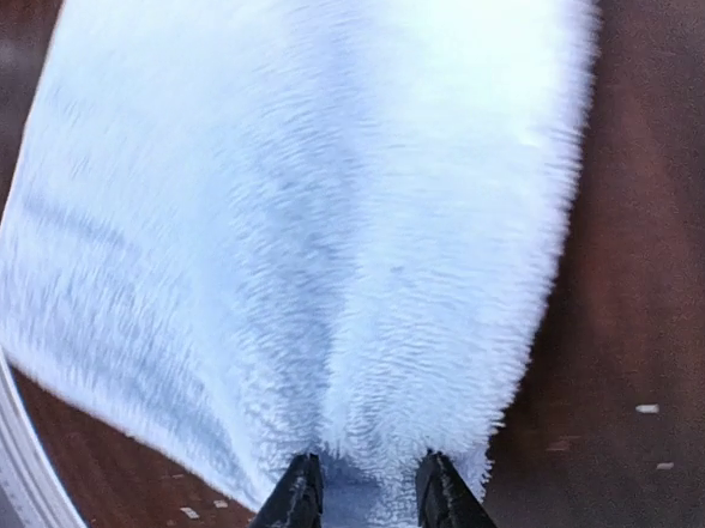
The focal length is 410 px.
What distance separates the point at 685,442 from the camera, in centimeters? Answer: About 7.7 cm.
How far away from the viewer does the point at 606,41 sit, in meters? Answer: About 0.074 m.
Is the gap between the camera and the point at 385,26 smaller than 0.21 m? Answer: Yes.
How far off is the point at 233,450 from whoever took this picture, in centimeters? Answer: About 11.7 cm.
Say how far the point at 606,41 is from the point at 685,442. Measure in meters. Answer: About 0.107 m.
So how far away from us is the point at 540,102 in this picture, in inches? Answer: About 3.3 in.
